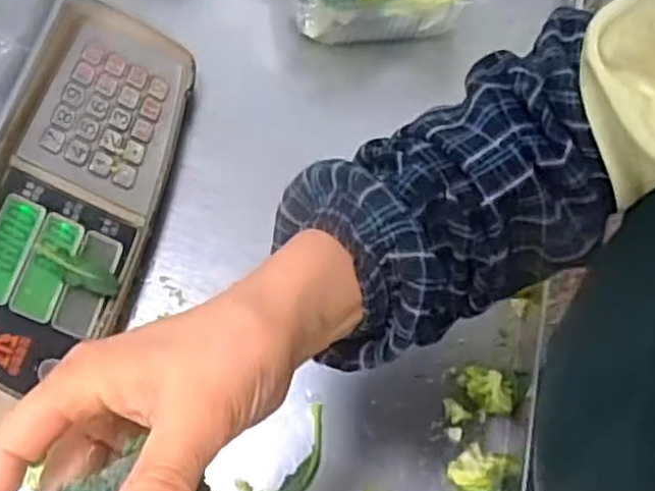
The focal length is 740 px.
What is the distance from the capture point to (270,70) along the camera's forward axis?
775 millimetres

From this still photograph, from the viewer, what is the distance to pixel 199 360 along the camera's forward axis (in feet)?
0.866

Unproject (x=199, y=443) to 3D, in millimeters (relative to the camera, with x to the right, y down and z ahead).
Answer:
(-44, 65, 250)

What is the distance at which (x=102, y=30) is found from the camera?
540mm

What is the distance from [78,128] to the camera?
0.512 m

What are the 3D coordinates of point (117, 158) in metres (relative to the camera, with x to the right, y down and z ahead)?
(-0.156, -0.064, 0.523)

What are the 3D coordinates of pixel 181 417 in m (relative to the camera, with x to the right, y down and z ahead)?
(-0.050, 0.057, 0.254)

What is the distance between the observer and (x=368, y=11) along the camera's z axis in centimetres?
61.8

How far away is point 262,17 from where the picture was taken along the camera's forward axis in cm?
75.7

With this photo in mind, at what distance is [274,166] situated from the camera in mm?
658

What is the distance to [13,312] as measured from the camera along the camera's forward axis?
0.457 m

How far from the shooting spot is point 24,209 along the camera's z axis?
1.569 ft
